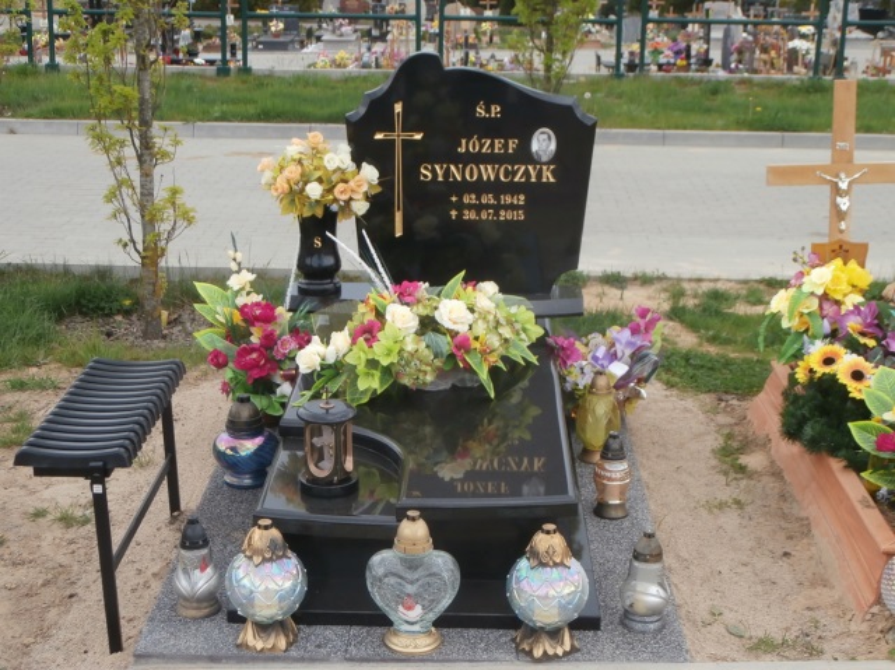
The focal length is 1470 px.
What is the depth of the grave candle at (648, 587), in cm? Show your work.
Edge pixels: (645, 531), (644, 632)
True size ≈ 22.4 cm
Size in the image = sqrt((645 - 644)^2 + (632 - 531)^2) = 101 px
Distance from the camera = focal length * true size / size in the image = 1470 * 22.4 / 101 = 326.0 cm
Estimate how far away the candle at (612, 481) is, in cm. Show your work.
Edge pixels: (612, 432), (612, 519)
True size ≈ 22.8 cm
Size in the image = 519 - 432 = 87 px
Distance from the camera = focal length * true size / size in the image = 1470 * 22.8 / 87 = 385.2 cm
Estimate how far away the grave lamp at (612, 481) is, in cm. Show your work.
Edge pixels: (612, 432), (612, 520)
True size ≈ 22.8 cm
Size in the image = 520 - 432 = 88 px
Distance from the camera = focal length * true size / size in the image = 1470 * 22.8 / 88 = 380.9 cm
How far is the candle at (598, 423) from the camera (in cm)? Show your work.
Edge pixels: (596, 372), (595, 462)
True size ≈ 25.5 cm
Size in the image = sqrt((596 - 595)^2 + (462 - 372)^2) = 90 px
Distance from the camera = focal length * true size / size in the image = 1470 * 25.5 / 90 = 416.5 cm
